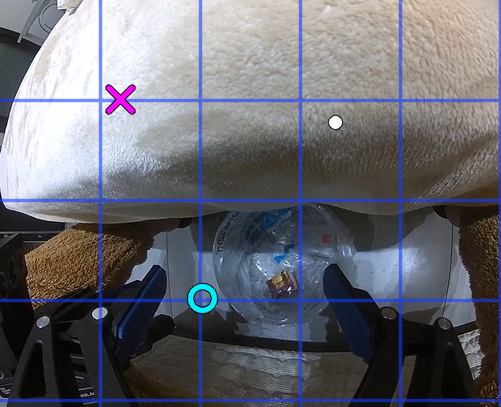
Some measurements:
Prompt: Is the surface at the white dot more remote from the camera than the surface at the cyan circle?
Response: No

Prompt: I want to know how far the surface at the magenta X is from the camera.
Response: 73 millimeters

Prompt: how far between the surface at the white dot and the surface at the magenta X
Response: 82 millimeters

